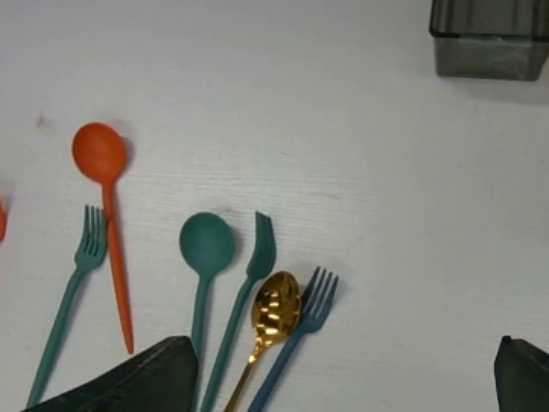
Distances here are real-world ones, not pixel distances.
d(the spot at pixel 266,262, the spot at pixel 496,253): 15.9 centimeters
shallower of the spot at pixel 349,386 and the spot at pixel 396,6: the spot at pixel 349,386
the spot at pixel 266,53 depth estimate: 47.3 centimeters
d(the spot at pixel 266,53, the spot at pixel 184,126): 8.4 centimeters
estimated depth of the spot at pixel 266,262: 42.7 centimeters
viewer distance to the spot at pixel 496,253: 39.3 centimeters
